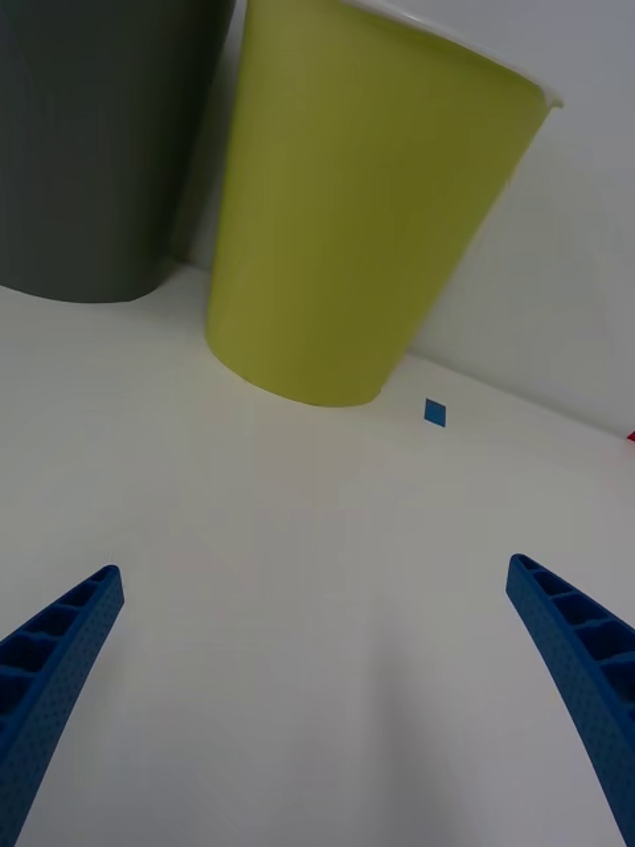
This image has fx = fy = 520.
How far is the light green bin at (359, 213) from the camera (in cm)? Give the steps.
Real size ≈ 23.5 cm
Opposite edges: (226, 365), (422, 21)
Size in pixels = √((422 - 226)² + (365 - 21)²) = 396 px
Distance = focal length · real size / size in pixels = 520 · 23.5 / 396 = 30.9 cm
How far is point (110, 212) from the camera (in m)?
0.356
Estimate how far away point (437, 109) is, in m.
0.262
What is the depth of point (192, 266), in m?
0.512
